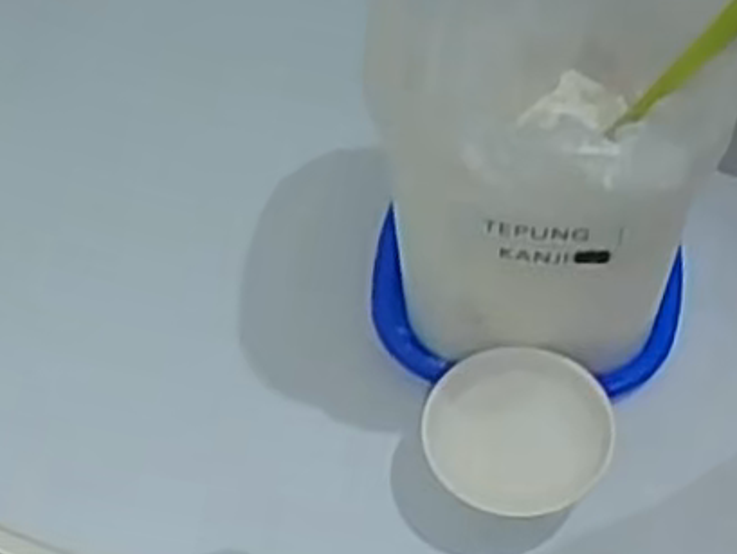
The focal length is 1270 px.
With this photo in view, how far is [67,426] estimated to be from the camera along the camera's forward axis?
28.87 inches

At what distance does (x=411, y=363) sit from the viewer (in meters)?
0.676

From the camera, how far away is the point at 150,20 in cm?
83.8

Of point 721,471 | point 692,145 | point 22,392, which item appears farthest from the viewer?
point 22,392

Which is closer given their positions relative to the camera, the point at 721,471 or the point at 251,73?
the point at 721,471

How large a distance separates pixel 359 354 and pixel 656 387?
8.62 inches

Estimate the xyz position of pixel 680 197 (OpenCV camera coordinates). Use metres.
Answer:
(0.130, -0.033, 0.521)

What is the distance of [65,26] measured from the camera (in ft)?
2.682

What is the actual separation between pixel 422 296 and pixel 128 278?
0.226 meters

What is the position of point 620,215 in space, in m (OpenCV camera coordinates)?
(0.104, -0.025, 0.518)

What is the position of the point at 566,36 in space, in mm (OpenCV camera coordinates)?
(97, -117, 616)

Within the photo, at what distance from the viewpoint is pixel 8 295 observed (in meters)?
0.790

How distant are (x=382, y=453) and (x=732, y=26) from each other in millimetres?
275

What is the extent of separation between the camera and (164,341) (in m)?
0.794

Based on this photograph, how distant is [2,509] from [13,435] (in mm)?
47

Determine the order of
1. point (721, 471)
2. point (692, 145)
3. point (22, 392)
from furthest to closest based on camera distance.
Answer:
point (22, 392)
point (721, 471)
point (692, 145)

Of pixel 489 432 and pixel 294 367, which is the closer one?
pixel 489 432

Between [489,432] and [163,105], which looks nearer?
[489,432]

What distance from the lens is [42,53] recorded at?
81.3 centimetres

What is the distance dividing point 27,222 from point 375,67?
29.1cm

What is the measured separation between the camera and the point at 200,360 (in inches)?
31.04

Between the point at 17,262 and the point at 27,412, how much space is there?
10.1 centimetres

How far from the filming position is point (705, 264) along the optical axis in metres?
0.705
